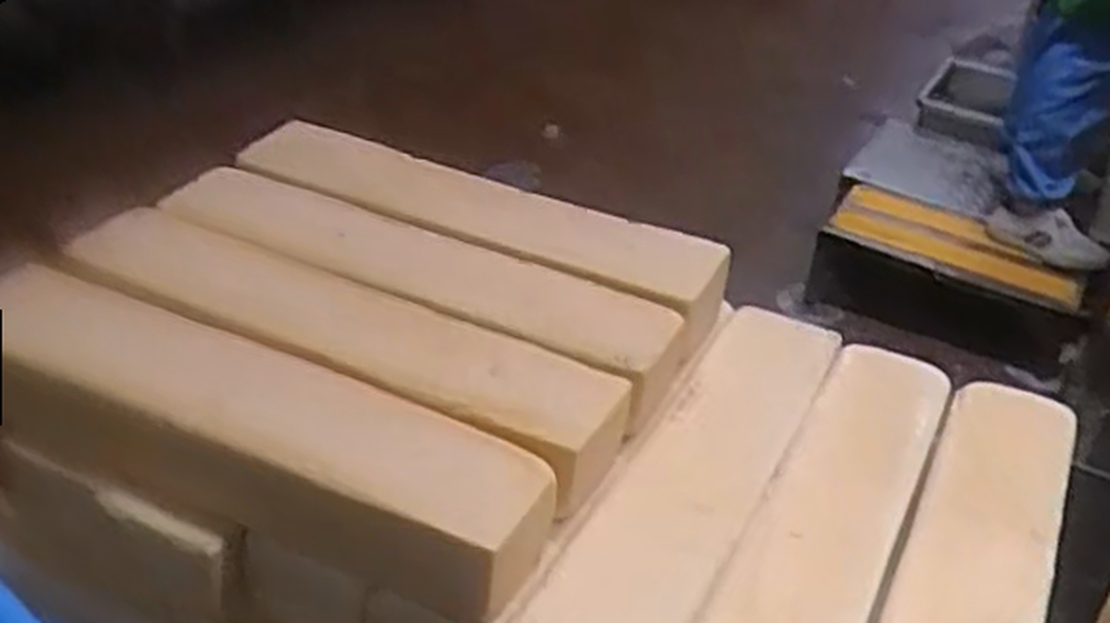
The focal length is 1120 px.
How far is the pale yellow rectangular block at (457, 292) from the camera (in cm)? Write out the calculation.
Edges: (209, 171), (666, 389)
True size ≈ 33.1 cm
Apparent size = sqrt((666 - 209)^2 + (389 - 171)^2) = 506 px
Distance from the camera = focal length * true size / apparent size = 1120 * 33.1 / 506 = 73.3 cm
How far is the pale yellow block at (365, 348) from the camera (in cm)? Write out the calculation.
Edges: (127, 212), (614, 461)
True size ≈ 32.7 cm
Apparent size = sqrt((614 - 127)^2 + (461 - 212)^2) = 547 px
Distance from the camera = focal length * true size / apparent size = 1120 * 32.7 / 547 = 67.0 cm
